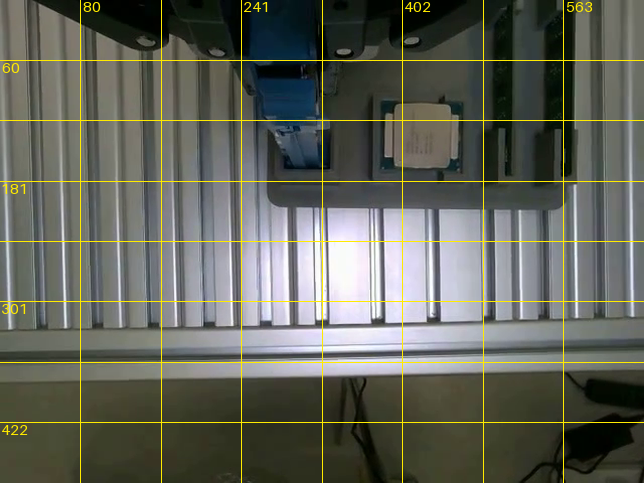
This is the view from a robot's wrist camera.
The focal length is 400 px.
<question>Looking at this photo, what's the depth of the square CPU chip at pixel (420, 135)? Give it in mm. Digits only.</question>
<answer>255</answer>
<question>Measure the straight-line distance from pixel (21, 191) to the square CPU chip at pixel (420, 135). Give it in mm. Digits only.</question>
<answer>280</answer>
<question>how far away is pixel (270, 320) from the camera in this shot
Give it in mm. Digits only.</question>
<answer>283</answer>
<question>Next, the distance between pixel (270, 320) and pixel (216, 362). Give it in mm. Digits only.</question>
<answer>48</answer>
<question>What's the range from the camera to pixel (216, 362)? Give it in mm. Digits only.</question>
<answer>279</answer>
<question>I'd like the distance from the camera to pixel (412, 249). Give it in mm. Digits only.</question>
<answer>279</answer>
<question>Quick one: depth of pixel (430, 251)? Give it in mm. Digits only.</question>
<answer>281</answer>
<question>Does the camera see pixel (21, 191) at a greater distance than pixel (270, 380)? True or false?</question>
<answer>false</answer>
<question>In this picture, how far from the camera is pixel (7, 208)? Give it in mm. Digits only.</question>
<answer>279</answer>
